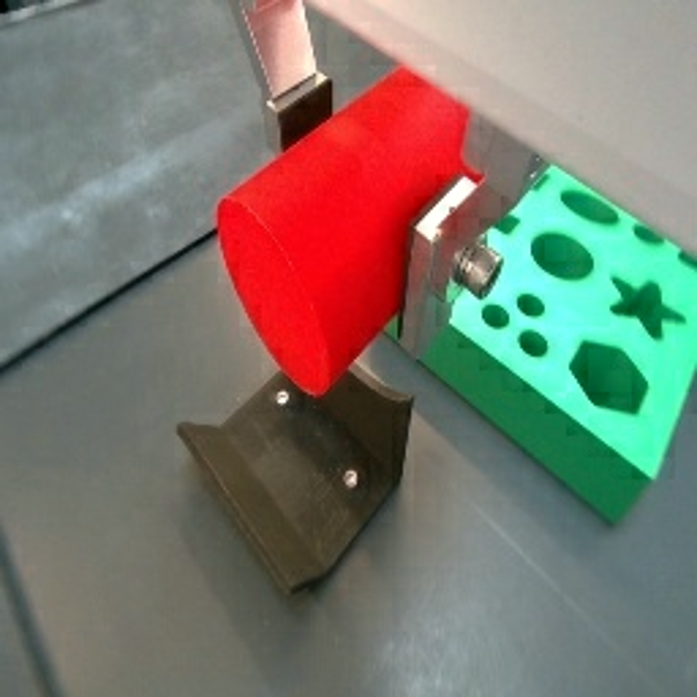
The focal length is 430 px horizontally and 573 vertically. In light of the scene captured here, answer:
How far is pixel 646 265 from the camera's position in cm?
35.9

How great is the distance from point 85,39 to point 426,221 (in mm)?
454

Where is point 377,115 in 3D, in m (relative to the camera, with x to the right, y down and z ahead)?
(0.011, -0.054, 0.132)

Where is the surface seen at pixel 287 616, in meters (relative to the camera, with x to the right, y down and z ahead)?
(-0.033, 0.125, 0.263)

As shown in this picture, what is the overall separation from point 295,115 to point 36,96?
37.6 centimetres

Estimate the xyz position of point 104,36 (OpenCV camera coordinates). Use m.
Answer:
(-0.237, -0.235, 0.423)

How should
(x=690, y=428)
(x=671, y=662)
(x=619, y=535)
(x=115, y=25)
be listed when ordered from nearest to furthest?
(x=671, y=662)
(x=619, y=535)
(x=690, y=428)
(x=115, y=25)

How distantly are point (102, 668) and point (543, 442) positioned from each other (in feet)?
1.007

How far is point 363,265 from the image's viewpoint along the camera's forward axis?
120mm

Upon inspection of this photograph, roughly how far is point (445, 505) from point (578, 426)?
3.81 inches

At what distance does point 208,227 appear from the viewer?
1.488 feet

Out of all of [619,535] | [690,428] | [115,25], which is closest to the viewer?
[619,535]

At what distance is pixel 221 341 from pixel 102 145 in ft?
0.638

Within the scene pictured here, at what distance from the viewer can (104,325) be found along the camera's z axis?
1.286 feet

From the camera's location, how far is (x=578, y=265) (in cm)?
38.1

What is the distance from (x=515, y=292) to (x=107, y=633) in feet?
1.111

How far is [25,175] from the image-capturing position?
380 millimetres

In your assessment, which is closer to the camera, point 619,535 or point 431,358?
point 619,535

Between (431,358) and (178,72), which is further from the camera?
(178,72)

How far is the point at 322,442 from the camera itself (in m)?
0.319

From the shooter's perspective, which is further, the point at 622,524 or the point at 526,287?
the point at 526,287

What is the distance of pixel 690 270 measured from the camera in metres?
0.355

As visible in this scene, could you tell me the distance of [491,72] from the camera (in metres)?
0.070
